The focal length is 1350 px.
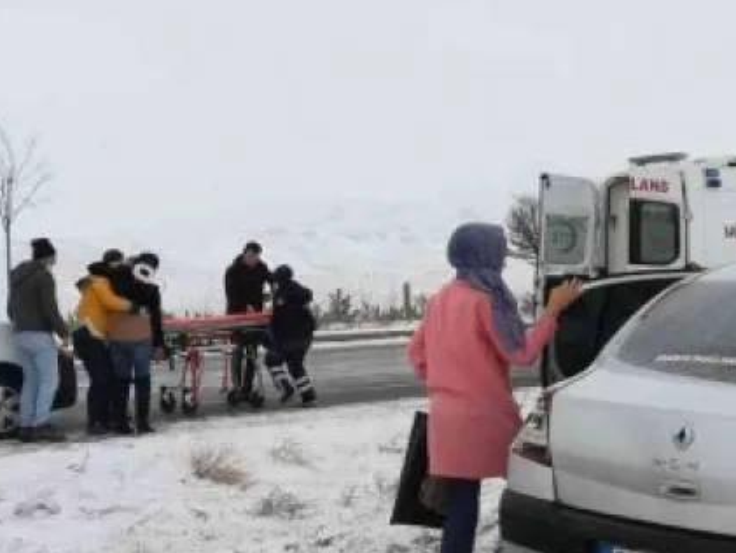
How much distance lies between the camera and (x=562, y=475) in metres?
4.75

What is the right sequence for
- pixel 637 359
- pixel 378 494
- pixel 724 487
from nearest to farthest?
pixel 724 487
pixel 637 359
pixel 378 494

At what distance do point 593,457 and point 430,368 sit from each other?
1.16m

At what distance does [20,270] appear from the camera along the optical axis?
11.3 m

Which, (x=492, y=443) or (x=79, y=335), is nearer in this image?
(x=492, y=443)

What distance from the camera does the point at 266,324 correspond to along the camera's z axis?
13554 mm

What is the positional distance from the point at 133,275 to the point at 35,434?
1.53m

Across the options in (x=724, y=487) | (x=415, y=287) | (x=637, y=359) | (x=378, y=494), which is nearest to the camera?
(x=724, y=487)

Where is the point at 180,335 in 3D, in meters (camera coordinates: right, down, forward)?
(-1.71, 0.55, 12.72)

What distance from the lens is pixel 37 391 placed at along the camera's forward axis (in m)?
11.4

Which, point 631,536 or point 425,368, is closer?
point 631,536

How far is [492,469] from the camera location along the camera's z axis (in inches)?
217

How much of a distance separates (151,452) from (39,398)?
2.36 metres

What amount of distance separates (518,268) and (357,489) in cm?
4143

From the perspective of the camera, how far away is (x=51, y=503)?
27.3 feet

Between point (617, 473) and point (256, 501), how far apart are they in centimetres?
432

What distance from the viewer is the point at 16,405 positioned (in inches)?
456

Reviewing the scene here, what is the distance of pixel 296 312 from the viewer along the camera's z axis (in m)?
13.4

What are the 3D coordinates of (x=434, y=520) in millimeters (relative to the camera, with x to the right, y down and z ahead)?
(302, 1106, 6073)

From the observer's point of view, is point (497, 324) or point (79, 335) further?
point (79, 335)

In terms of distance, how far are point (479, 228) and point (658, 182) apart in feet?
31.1

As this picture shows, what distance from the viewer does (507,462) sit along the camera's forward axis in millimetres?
5257

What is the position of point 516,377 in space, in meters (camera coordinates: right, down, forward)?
(1.82, 1.23, 16.36)
